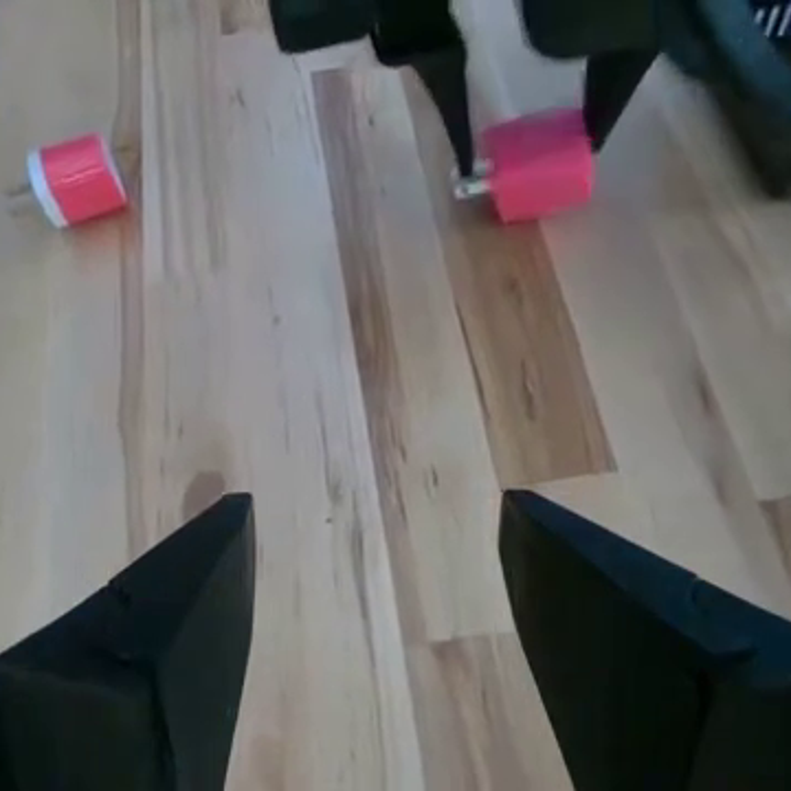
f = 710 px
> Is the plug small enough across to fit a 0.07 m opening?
yes
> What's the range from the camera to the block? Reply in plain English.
0.283 m.
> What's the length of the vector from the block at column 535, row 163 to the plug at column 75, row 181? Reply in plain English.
0.196 m or so.
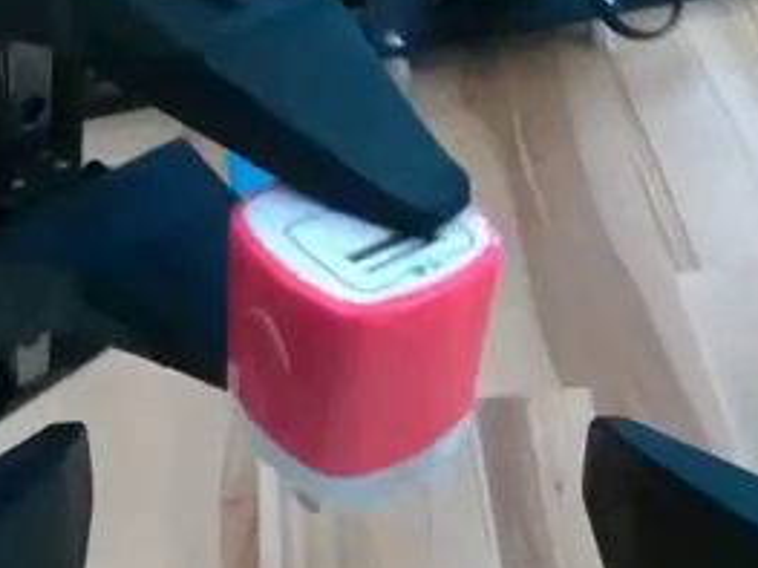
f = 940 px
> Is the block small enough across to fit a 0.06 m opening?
yes
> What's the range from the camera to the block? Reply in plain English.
0.107 m.
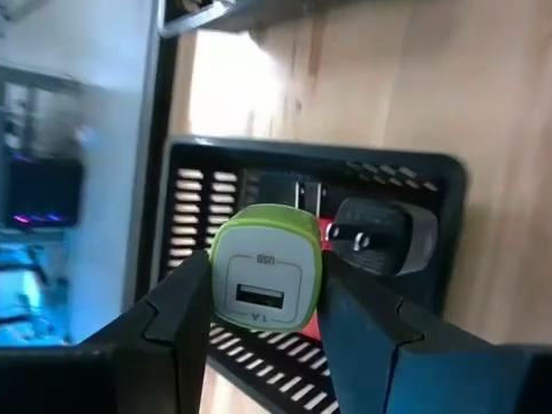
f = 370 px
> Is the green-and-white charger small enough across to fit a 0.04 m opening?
yes
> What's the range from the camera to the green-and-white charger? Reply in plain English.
0.093 m.
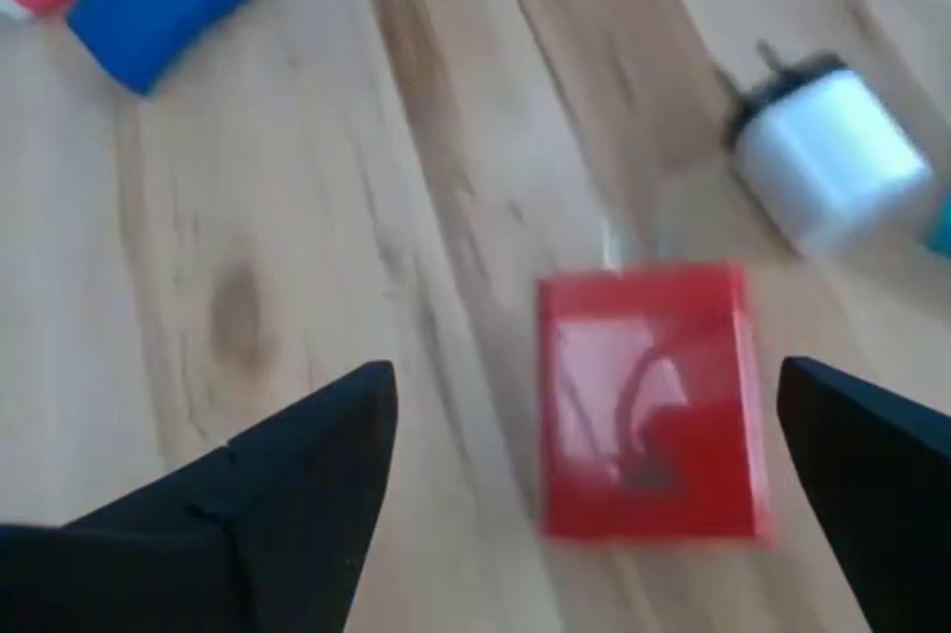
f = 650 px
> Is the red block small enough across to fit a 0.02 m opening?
no
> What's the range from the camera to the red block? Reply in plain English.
0.133 m.
